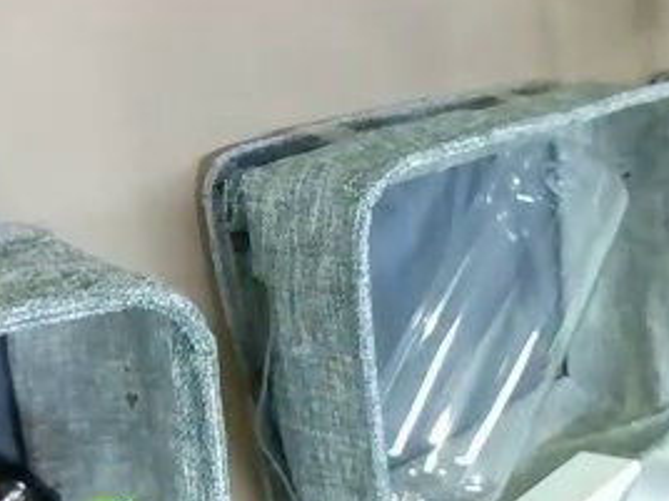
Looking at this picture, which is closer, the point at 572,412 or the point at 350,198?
the point at 350,198

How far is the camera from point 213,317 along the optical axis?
41.8cm

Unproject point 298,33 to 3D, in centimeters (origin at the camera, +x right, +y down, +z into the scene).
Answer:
(-1.8, -10.8, 44.2)

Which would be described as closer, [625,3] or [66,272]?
[66,272]

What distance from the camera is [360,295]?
0.341 m

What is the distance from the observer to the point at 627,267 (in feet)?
1.861

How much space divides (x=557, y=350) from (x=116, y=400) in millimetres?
343

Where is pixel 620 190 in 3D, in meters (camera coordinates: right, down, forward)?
(0.182, -0.039, 0.558)

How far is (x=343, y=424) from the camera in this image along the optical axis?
1.203 ft

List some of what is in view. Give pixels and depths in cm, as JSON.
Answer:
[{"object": "BOTTLE basket", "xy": [133, 439], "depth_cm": 31.6}]

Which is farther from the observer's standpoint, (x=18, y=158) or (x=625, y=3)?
(x=625, y=3)

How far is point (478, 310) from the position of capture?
1.721ft

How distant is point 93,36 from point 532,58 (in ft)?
0.963

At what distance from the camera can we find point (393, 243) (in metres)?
0.478

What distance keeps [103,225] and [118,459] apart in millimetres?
108

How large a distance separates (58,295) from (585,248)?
0.400m

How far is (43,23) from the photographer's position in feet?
1.177

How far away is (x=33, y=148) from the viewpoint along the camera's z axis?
1.182ft
